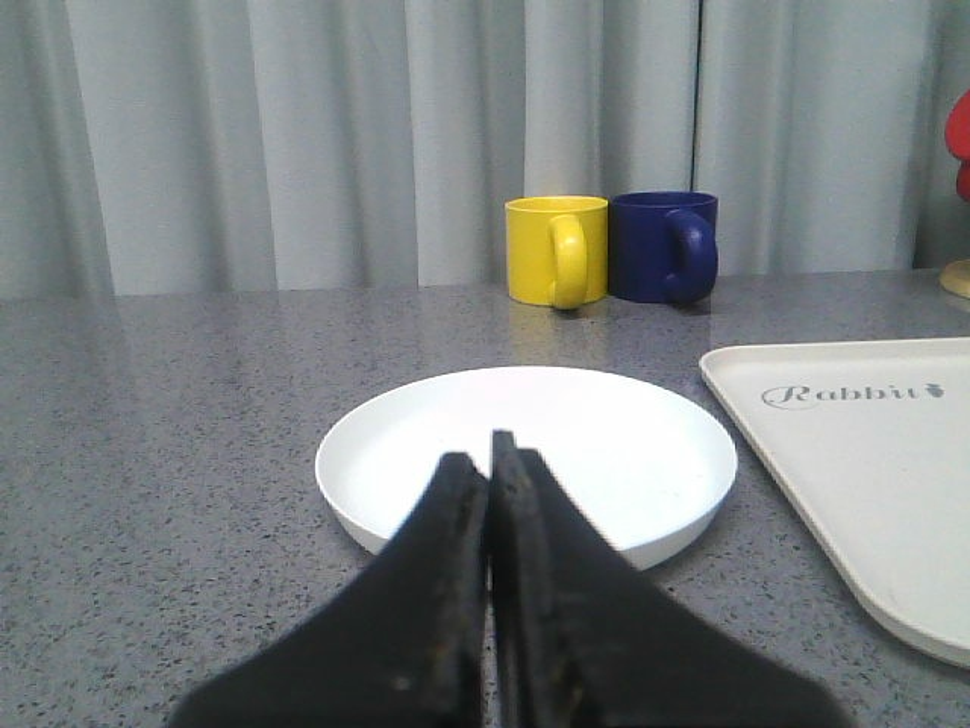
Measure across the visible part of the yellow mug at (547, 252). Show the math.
Actual size ≈ 8.4 cm
Edges: (506, 252), (607, 252)
Size in pixels = 607 − 506 = 101 px
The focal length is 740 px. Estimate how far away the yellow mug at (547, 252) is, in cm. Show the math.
Distance from the camera = focal length × actual size / size in pixels = 740 × 8.4 / 101 = 61.5 cm
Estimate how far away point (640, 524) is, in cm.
30.2
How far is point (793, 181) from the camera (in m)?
0.681
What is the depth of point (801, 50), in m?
0.646
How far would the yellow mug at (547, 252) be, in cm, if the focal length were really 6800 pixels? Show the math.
Distance from the camera = focal length × actual size / size in pixels = 6800 × 8.4 / 101 = 565.5 cm
